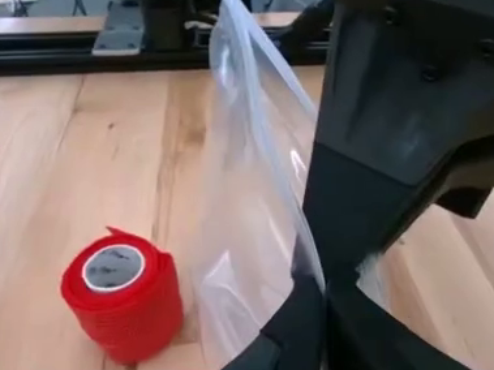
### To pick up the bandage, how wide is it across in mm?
68 mm

